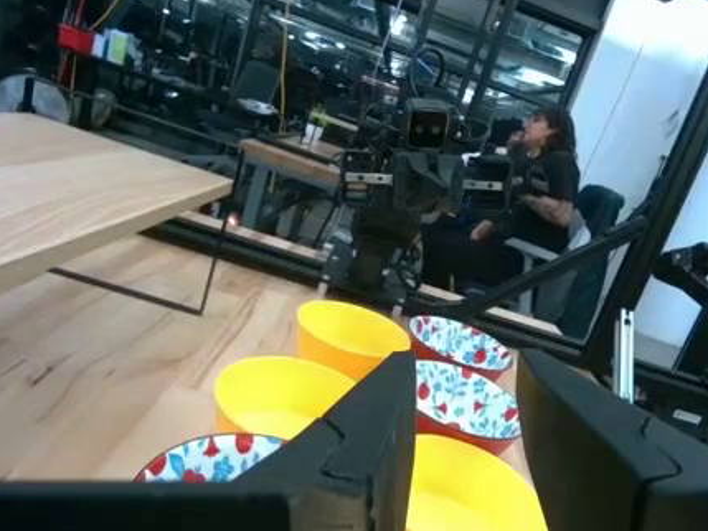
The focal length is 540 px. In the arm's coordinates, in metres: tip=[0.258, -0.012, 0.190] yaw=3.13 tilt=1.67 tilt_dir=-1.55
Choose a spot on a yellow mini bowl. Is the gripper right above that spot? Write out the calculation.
Yellow mini bowl: at (344, 352)
Where the gripper would land: below the picture
Offset right in the picture ~ -0.043 m
Offset up in the picture ~ 0.358 m
Picture right, in the arm's axes = (cos(yaw), sin(yaw)) = (cos(3.13), sin(3.13)) = (-1.000, 0.012)
Picture up, in the arm's axes = (-sin(yaw), cos(yaw)) = (-0.012, -1.000)
Move = offset right * picture right + offset up * picture up = -0.043 * (-1.000, 0.012) + 0.358 * (-0.012, -1.000) = (0.039, -0.359) m
New position = tip + move = (0.258, -0.012) + (0.039, -0.359) = (0.297, -0.371) m
Length of the move = sqrt(0.039**2 + (-0.359)**2) = 0.361 m
Lined up (within 0.02 m)? 0.361 >= 0.02, so no
